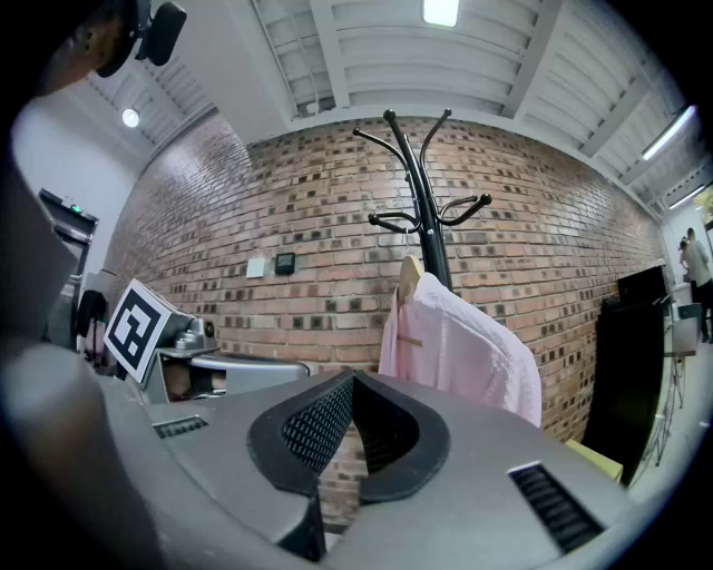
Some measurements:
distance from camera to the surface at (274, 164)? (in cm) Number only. 94.8
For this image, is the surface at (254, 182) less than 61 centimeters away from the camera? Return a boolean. false
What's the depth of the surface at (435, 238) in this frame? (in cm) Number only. 36.8
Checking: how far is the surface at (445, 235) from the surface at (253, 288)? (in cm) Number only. 93.8
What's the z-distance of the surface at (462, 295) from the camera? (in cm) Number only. 62.4
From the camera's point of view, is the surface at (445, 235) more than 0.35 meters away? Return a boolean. true
